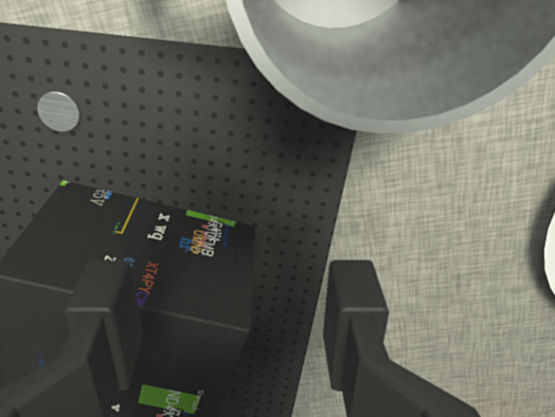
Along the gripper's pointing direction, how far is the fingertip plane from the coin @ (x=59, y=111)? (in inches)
Around 4.4 inches forward.
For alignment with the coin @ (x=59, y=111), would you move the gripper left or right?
My answer: left.
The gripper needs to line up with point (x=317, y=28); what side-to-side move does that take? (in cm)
From here, 3.0 centimeters to the right.
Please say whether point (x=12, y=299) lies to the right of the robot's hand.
nope
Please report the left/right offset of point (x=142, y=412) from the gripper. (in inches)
1.7 inches to the left.
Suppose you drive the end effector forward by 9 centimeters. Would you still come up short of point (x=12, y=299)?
nope
